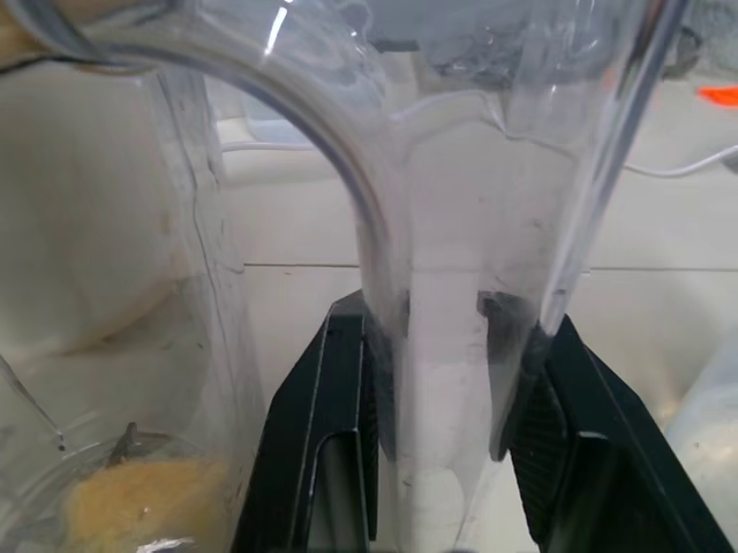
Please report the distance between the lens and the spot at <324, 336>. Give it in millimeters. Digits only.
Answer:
72
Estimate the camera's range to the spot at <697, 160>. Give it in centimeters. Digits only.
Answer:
32.1
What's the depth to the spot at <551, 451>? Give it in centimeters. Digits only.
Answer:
6.4
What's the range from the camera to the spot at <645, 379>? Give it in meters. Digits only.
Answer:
0.176
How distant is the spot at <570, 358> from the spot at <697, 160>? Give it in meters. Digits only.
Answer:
0.338
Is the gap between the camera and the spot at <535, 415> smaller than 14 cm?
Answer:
Yes
